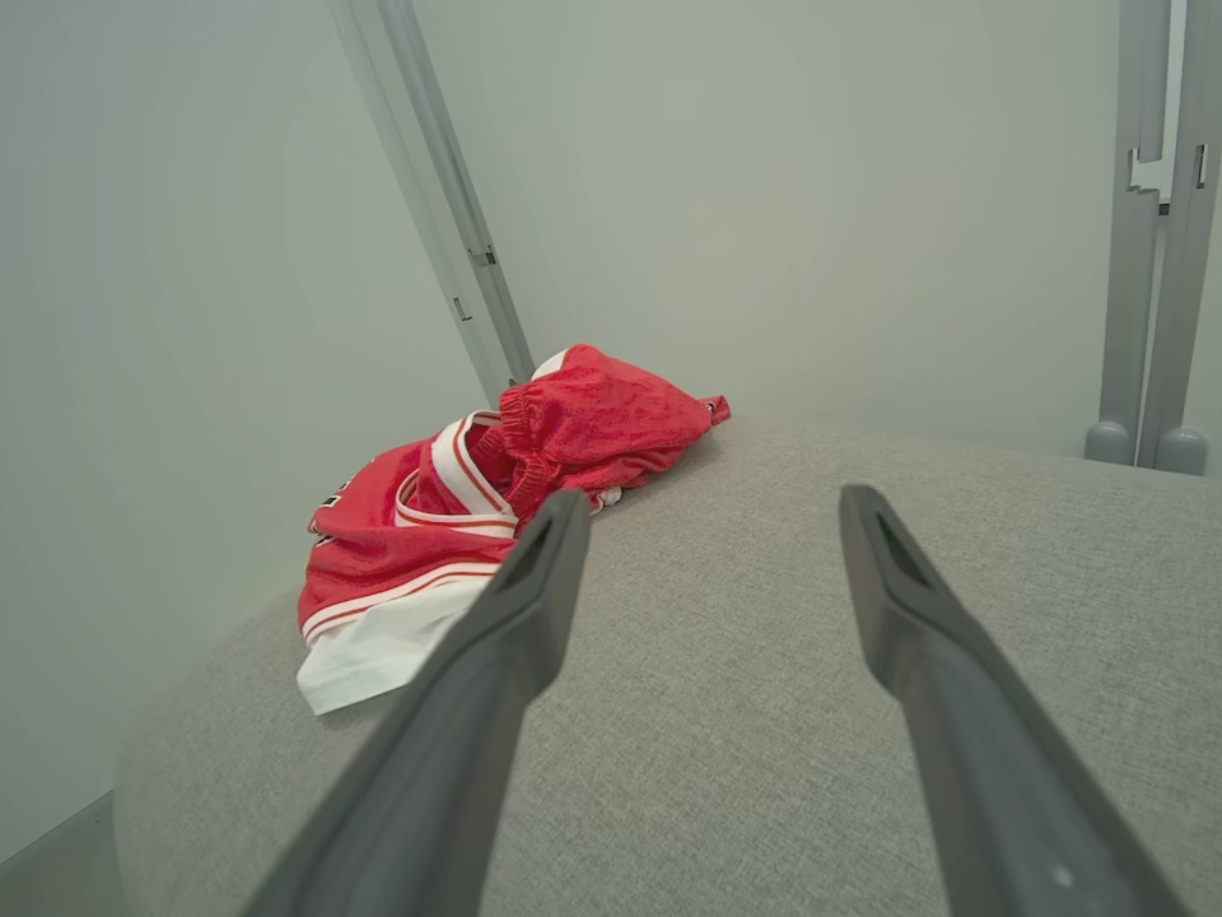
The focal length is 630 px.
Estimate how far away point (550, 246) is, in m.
1.093
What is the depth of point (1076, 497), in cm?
35.1
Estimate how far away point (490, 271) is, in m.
1.186
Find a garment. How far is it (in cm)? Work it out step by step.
Location: (474, 511)
Endpoints: (304, 640), (639, 368)
Span in the image = √((639 - 304)² + (640 - 368)²) = 432 px
True span ≈ 27.6 cm
Depth = focal length × true span / span in the image = 630 × 27.6 / 432 = 40.2 cm
